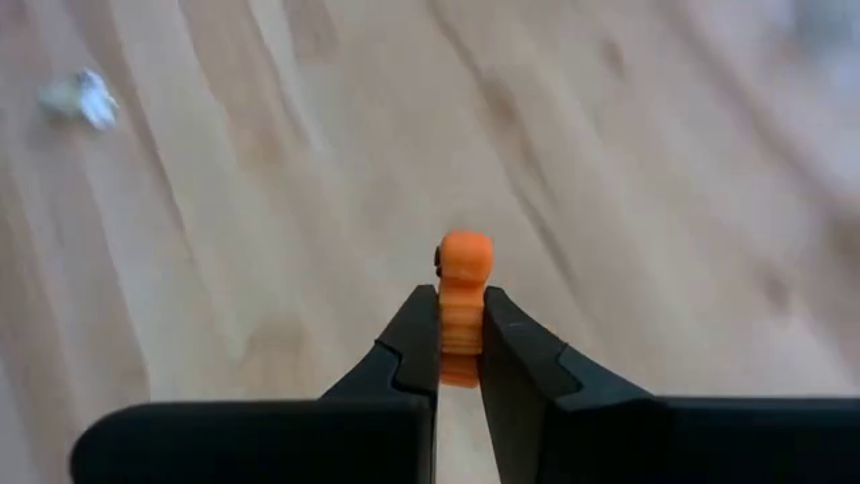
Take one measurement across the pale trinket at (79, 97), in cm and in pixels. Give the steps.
Physical span ≈ 3.3 cm
Edge pixels: (72, 119), (88, 70)
Apparent span = sqrt((88 - 72)^2 + (119 - 70)^2) = 52 px
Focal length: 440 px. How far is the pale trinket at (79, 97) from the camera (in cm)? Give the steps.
Distance from the camera = focal length * physical span / apparent span = 440 * 3.3 / 52 = 27.9 cm
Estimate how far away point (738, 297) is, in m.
0.205
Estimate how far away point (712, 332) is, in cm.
20.4
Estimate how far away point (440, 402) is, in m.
0.212
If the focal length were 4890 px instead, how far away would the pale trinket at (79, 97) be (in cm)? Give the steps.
Distance from the camera = focal length * physical span / apparent span = 4890 * 3.3 / 52 = 310.3 cm
